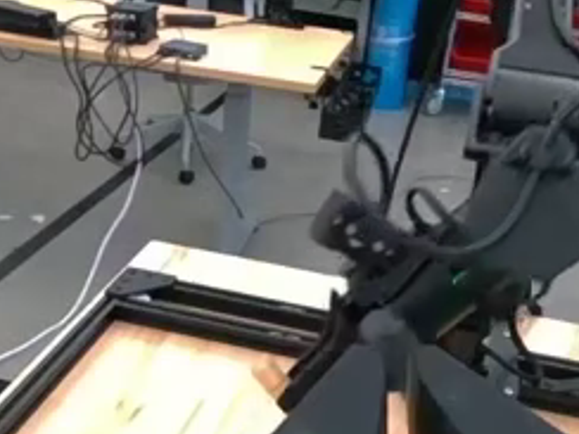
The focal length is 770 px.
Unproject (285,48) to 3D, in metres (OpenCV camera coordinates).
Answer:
(-0.008, -0.519, 2.413)

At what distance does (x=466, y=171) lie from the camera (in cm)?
386.6

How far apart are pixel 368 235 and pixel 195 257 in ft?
1.74

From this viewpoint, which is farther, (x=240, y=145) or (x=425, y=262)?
(x=240, y=145)

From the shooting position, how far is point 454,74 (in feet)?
15.57

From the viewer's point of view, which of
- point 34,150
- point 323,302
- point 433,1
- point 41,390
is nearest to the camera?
point 41,390

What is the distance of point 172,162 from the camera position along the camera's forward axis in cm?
354.7

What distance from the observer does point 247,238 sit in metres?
2.92

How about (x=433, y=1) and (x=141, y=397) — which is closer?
(x=141, y=397)

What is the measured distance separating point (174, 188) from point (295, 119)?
45.83 inches

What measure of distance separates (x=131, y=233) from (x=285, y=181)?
33.25 inches

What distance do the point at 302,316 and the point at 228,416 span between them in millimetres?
171

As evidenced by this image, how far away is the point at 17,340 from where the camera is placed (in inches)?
89.04

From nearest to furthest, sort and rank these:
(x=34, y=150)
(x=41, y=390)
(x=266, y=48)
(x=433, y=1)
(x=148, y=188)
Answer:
1. (x=41, y=390)
2. (x=266, y=48)
3. (x=148, y=188)
4. (x=34, y=150)
5. (x=433, y=1)

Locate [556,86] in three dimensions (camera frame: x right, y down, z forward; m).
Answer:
(0.165, -0.080, 0.470)

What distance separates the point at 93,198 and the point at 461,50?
8.416 ft

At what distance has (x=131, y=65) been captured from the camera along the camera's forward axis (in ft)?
7.01

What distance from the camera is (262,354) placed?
79.6 cm

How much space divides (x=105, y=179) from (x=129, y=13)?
1168mm

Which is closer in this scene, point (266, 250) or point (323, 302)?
point (323, 302)

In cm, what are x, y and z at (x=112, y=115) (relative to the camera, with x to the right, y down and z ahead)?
(-78.5, -45.3, 350.7)

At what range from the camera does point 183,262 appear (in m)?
0.94

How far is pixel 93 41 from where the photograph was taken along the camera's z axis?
221.1cm
